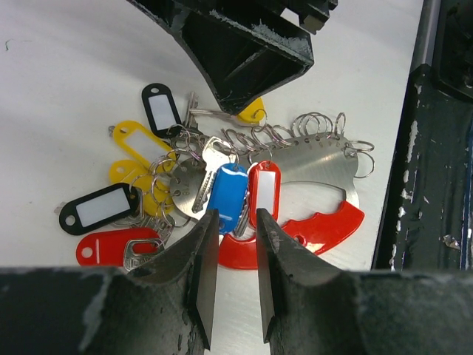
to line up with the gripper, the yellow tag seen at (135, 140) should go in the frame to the right.
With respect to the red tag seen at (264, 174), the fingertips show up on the left side of the frame.
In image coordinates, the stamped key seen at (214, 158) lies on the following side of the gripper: left.
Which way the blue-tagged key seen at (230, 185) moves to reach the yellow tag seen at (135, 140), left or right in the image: left.
